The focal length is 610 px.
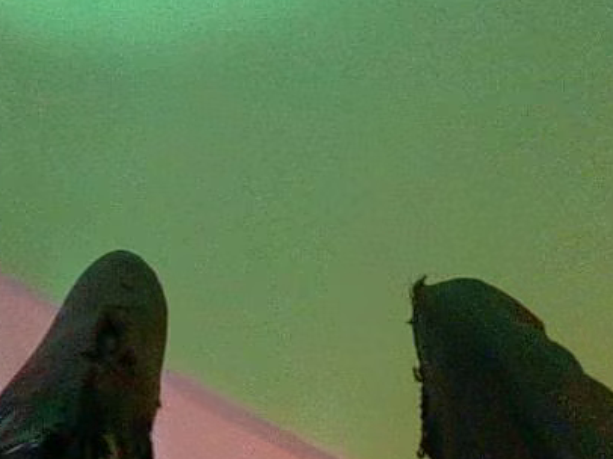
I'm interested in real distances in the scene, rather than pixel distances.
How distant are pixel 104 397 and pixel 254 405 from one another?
255 millimetres

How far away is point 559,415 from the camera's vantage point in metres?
0.067

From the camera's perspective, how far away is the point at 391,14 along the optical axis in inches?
7.72

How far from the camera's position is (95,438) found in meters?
0.062

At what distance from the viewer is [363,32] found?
20.2 centimetres

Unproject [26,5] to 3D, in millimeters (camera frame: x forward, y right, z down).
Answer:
(257, -122, -98)

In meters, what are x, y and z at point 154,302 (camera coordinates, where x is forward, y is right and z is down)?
(0.088, -0.022, 0.011)

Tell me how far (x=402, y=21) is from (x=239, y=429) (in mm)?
226

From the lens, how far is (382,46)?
202mm

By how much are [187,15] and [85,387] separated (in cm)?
19.1

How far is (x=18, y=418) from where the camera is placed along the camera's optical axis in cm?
5.9

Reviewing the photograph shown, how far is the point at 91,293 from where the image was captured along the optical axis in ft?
0.263

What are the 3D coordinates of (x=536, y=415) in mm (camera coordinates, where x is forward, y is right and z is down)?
(67, 24, 20)

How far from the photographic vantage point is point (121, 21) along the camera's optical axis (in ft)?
0.787

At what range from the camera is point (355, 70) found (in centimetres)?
20.9
